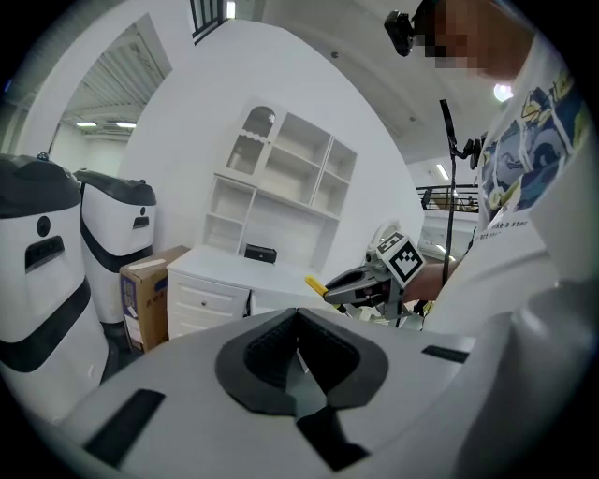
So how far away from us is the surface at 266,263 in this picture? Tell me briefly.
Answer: Approximately 1024mm.
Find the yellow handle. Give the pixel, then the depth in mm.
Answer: 316,284, 262mm
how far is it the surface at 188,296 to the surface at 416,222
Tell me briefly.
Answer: My estimate is 2803mm.
